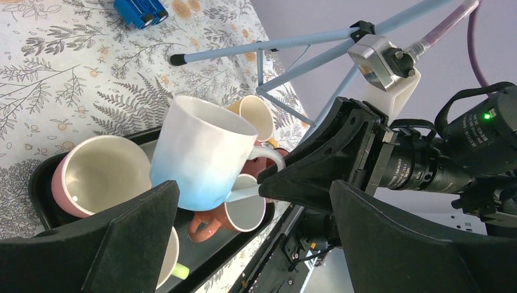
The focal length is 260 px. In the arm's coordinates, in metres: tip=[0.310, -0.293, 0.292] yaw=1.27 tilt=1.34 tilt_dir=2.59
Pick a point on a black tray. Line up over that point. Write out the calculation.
Black tray: at (205, 256)
Going straight down, the gripper lands at: (100, 218)
Error right in the image ≈ 0.165 m
Error up in the image ≈ -0.047 m
Image right, in the arm's axes = (cos(yaw), sin(yaw)) = (cos(1.27), sin(1.27)) = (0.296, 0.955)
Image up, in the arm's axes = (-sin(yaw), cos(yaw)) = (-0.955, 0.296)
Move = error right × image right + error up × image up = 0.165 × (0.296, 0.955) + (-0.047) × (-0.955, 0.296) = (0.094, 0.144) m
Target = tip + move = (0.310, -0.293) + (0.094, 0.144) = (0.404, -0.149) m
Distance to move = √(0.094² + 0.144²) = 0.172 m
Lined up to begin with (within 0.02 m)? 0.172 ≥ 0.02, so no
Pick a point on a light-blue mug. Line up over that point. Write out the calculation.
Light-blue mug: at (205, 146)
Going straight down, the gripper lands at: (100, 218)
Error right in the image ≈ 0.007 m
Error up in the image ≈ 0.041 m
Image right, in the arm's axes = (cos(yaw), sin(yaw)) = (cos(1.27), sin(1.27)) = (0.296, 0.955)
Image up, in the arm's axes = (-sin(yaw), cos(yaw)) = (-0.955, 0.296)
Move = error right × image right + error up × image up = 0.007 × (0.296, 0.955) + 0.041 × (-0.955, 0.296) = (-0.037, 0.019) m
Target = tip + move = (0.310, -0.293) + (-0.037, 0.019) = (0.273, -0.274) m
Distance to move = √((-0.037)² + 0.019²) = 0.042 m
Lined up to begin with (within 0.02 m)? 0.042 ≥ 0.02, so no
